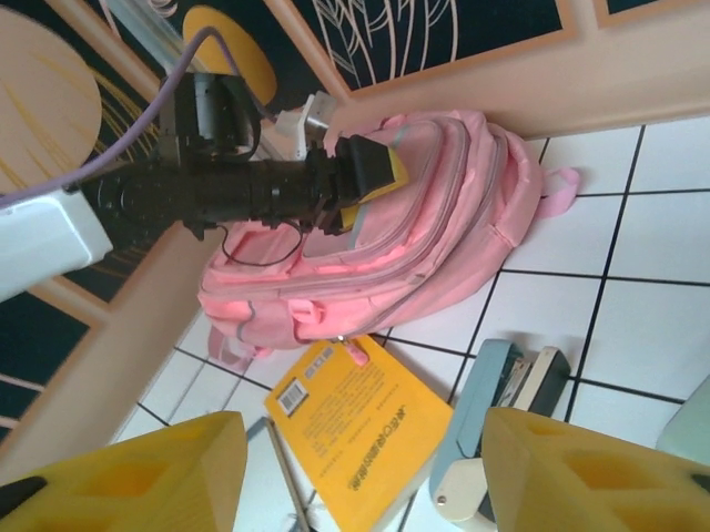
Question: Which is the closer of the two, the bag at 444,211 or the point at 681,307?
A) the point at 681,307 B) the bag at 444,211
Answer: A

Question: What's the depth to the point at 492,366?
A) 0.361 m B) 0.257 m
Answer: A

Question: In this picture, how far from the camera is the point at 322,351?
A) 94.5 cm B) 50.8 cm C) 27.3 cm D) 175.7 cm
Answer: B

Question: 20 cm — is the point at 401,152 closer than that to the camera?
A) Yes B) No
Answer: B

